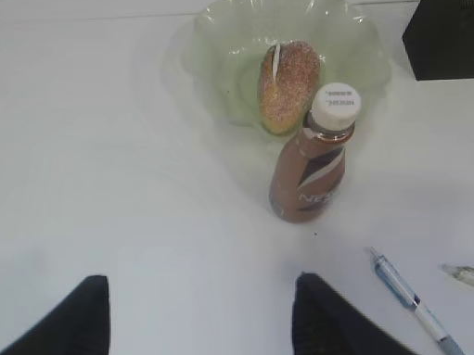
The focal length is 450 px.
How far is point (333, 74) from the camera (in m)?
0.529
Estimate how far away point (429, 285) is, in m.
0.418
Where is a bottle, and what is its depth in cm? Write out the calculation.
Position in the image: (310, 165)
Edge pixels: (291, 138), (344, 168)
Apparent size = √((344 - 291)² + (168 - 138)²) = 61 px
True size ≈ 4.9 cm
Depth = focal length × true size / apparent size = 450 × 4.9 / 61 = 36.1 cm
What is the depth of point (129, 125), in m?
0.509
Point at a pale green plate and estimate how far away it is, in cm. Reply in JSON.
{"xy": [236, 30], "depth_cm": 53.9}
